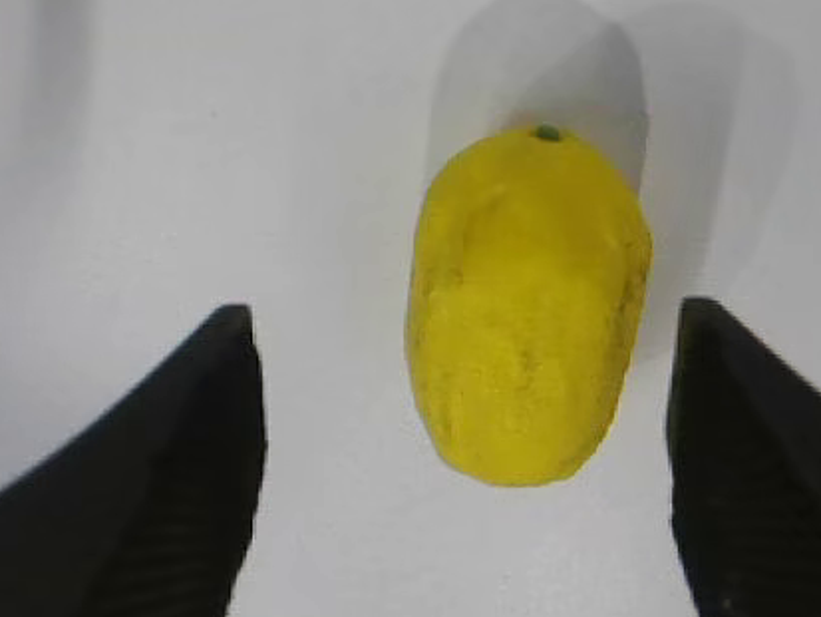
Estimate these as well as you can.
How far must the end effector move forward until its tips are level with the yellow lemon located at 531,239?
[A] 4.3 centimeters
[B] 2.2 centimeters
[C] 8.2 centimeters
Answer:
[A] 4.3 centimeters
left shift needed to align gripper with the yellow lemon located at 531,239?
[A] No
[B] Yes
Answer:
[A] No
